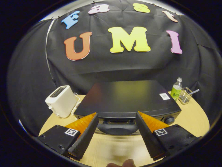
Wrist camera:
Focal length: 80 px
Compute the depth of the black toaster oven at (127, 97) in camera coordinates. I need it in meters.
0.232 m

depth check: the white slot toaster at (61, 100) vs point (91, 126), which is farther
The white slot toaster at (61, 100)

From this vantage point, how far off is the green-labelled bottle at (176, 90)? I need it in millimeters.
288 mm

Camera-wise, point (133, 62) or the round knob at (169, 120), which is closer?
The round knob at (169, 120)

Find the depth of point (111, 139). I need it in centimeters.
24.0 cm

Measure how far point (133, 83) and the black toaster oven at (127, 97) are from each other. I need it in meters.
0.107 m

